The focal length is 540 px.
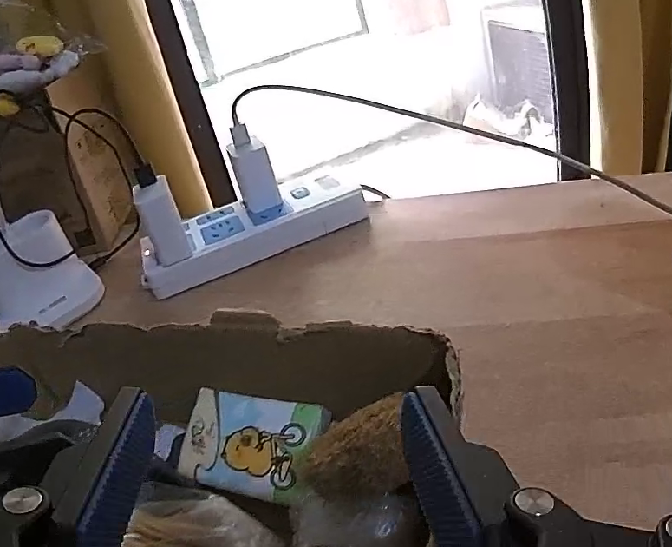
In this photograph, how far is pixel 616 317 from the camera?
0.925ft

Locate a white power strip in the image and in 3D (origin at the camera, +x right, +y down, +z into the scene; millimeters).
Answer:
[258,227], at (-60, -36, 416)

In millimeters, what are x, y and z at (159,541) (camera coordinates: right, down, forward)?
(-59, 94, 163)

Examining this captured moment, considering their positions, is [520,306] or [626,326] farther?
[520,306]

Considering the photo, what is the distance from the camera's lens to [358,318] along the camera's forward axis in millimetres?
341

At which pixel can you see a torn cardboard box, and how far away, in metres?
(249, 347), 0.241 metres

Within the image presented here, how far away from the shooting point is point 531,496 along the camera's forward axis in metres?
0.08

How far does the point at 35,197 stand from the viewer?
1.506 ft

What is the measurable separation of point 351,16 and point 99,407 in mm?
1825

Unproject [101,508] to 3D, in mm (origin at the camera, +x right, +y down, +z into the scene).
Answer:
(-38, 40, 77)

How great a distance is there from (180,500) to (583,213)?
13.38 inches

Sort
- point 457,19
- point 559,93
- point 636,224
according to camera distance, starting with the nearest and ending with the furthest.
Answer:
1. point 636,224
2. point 559,93
3. point 457,19

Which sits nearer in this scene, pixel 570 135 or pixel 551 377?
pixel 551 377

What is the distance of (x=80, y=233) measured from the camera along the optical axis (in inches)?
18.94

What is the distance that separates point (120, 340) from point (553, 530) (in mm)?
242

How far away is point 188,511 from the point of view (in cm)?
16.7

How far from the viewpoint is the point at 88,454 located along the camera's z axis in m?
0.09

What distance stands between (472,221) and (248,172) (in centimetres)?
18.0

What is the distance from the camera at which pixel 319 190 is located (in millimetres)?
448

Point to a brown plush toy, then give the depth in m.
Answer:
(359, 453), 0.176 m
